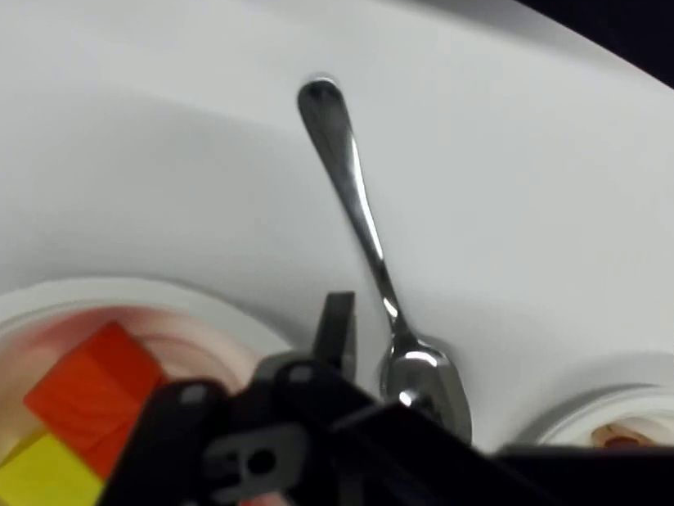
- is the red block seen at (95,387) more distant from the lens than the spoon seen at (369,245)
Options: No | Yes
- No
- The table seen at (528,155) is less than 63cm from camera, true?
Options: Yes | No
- Yes
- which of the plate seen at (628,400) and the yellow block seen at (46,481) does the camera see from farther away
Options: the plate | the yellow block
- the plate
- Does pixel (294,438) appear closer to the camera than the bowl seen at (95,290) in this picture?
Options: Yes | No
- Yes
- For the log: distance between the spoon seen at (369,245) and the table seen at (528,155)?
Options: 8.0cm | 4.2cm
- 8.0cm
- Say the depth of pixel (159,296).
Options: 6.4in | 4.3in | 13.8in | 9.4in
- 9.4in
